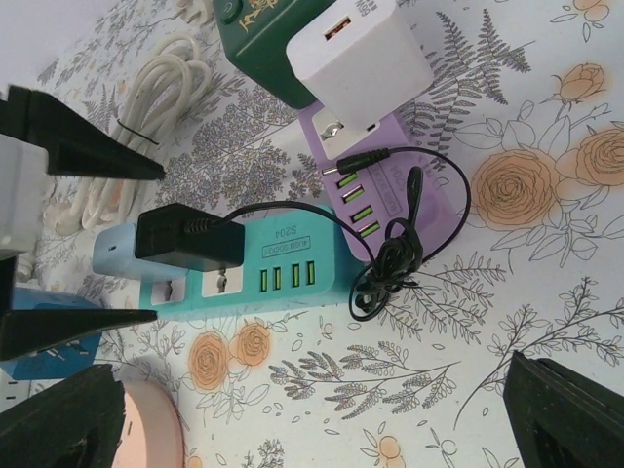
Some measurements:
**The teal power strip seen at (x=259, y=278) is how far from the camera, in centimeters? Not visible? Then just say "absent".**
23.3 centimeters

